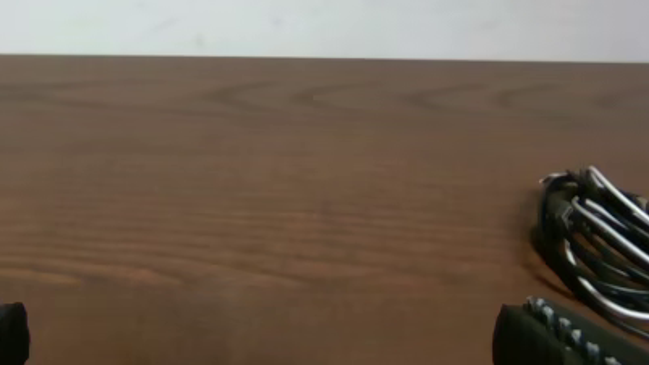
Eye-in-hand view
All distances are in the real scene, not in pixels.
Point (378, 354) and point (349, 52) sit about 0.398 m from each other.
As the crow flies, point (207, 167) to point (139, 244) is 0.099 m.
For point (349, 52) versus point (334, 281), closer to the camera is point (334, 281).
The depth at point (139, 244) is 0.339 m.
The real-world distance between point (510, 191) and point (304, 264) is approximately 0.183 m.
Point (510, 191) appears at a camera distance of 0.424 m.
